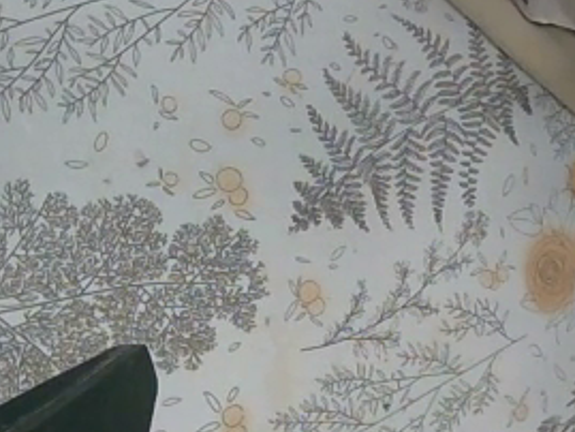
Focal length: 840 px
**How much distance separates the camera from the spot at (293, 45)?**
approximately 14.1 in

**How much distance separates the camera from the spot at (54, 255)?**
approximately 12.2 in

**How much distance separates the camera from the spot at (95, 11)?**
approximately 12.5 in

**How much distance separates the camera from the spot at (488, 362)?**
approximately 16.4 in

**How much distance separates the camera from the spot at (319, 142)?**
approximately 14.4 in

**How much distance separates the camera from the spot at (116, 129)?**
approximately 12.6 in

